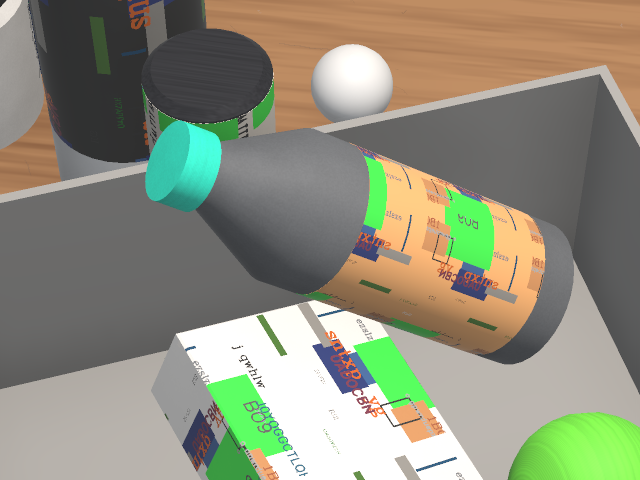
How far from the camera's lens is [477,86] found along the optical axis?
2.969 ft

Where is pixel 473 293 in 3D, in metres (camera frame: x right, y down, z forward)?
(0.057, 0.020, 0.678)

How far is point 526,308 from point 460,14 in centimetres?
28.7

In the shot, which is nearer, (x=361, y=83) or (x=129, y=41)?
(x=129, y=41)

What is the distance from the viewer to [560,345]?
79.8 centimetres

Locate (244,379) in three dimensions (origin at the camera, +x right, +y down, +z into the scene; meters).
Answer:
(-0.028, 0.051, 0.662)

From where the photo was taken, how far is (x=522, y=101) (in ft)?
2.43

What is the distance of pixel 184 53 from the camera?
73.1cm

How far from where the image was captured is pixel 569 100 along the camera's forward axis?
748 millimetres

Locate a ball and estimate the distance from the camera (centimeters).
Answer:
(351, 83), 85.8 centimeters

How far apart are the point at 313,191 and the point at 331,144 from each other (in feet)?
0.07

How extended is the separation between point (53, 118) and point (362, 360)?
219mm

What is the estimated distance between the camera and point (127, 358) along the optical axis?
31.27 inches

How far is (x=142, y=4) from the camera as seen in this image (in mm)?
751

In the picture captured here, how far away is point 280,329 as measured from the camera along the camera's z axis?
2.246ft

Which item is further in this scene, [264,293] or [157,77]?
[264,293]

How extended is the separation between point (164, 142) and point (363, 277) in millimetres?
87

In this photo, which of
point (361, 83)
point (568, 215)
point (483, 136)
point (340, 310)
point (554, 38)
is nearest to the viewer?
point (340, 310)
